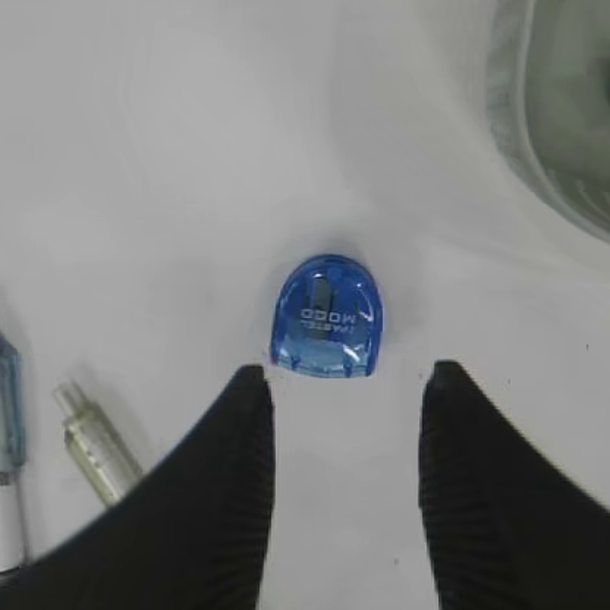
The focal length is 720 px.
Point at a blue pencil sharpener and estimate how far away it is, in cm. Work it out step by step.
Location: (329, 308)
Edges: (319, 375), (339, 255)
Apparent size = √((339 - 319)² + (375 - 255)²) = 122 px
Real size ≈ 4.1 cm
Distance = focal length × real size / apparent size = 720 × 4.1 / 122 = 24.2 cm
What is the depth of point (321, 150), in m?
0.25
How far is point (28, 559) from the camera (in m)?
0.26
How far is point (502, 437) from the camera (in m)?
0.09
